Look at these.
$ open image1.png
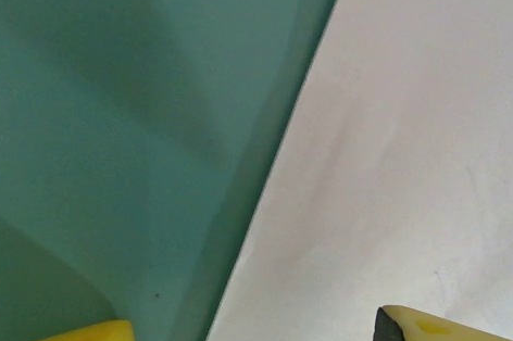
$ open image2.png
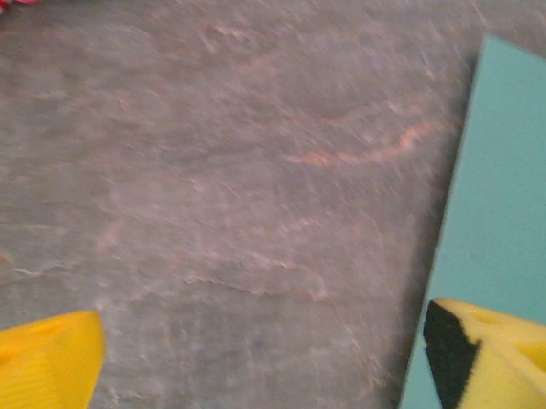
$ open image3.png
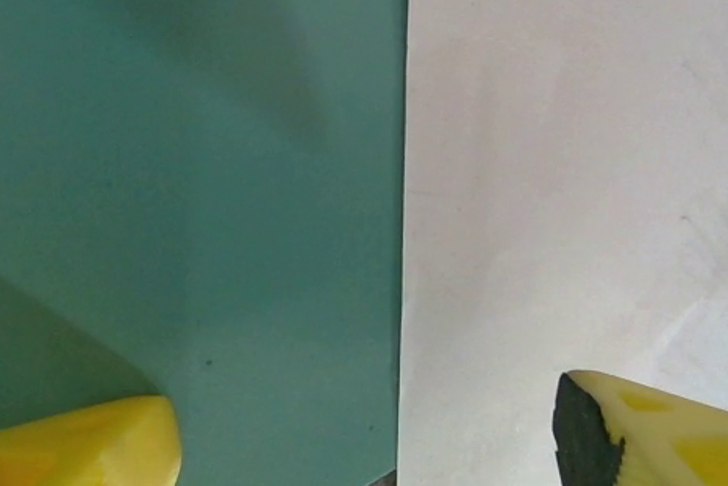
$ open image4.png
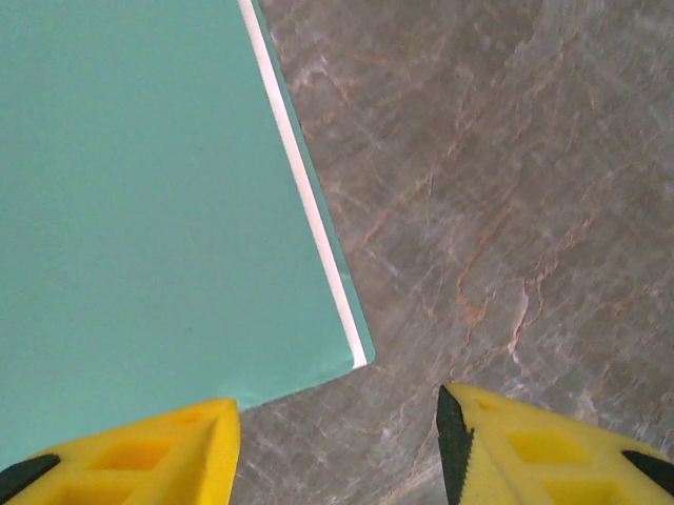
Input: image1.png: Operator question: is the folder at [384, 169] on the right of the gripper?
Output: yes
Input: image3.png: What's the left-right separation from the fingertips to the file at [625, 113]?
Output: right 4.5 cm
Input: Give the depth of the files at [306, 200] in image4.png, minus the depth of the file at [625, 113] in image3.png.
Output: 12.2 cm
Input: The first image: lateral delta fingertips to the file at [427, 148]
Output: right 4.3 cm
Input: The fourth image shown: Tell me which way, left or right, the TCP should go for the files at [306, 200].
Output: left
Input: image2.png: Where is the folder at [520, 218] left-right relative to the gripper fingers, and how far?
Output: right 20.2 cm
